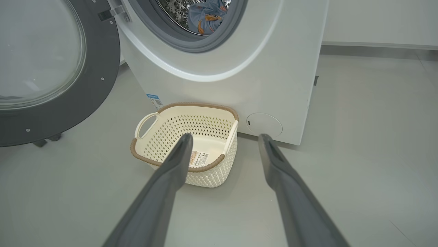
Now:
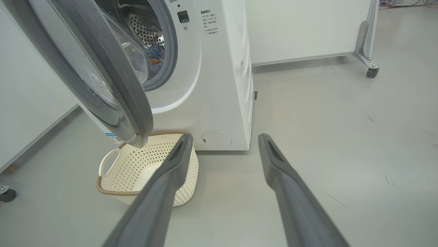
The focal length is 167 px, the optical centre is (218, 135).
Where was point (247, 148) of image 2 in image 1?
[298, 142]
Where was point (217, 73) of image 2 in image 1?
[292, 41]
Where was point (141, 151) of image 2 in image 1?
[178, 120]
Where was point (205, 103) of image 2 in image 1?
[263, 78]
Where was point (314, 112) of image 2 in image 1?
[390, 115]
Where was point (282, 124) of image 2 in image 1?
[345, 121]
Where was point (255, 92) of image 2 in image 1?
[316, 76]
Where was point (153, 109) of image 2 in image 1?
[199, 76]
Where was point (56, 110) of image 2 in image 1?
hidden
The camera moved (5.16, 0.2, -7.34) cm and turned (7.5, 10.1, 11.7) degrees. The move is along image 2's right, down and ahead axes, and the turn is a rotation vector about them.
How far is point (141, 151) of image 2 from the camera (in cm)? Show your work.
Match in image 1: (178, 120)
Lens distortion: small
Without the rotation = (178, 120) rotated by (-7.5, -10.1, -11.7) degrees = (145, 154)
Parallax in x = 145 - 141 = 4 px, too small to triangulate
Depth: about 66.3 cm
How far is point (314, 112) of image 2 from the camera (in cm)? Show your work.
Match in image 1: (390, 115)
Lens distortion: too large to triangulate
Depth: about 74.6 cm
